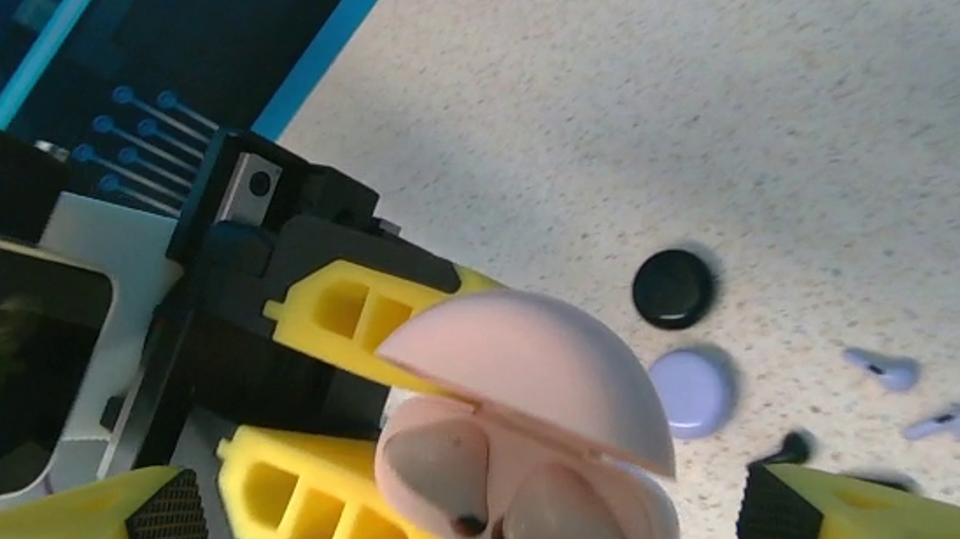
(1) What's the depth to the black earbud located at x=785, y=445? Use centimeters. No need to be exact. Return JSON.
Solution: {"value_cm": 35}
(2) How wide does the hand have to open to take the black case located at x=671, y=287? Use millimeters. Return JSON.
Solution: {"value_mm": 48}
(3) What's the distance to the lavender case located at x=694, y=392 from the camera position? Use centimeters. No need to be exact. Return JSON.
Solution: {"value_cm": 37}
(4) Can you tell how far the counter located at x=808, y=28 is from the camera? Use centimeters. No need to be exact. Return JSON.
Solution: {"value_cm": 43}
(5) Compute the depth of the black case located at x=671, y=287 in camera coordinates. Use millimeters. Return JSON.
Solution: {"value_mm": 397}
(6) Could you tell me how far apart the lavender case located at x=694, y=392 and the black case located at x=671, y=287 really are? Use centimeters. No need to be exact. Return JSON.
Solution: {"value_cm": 6}
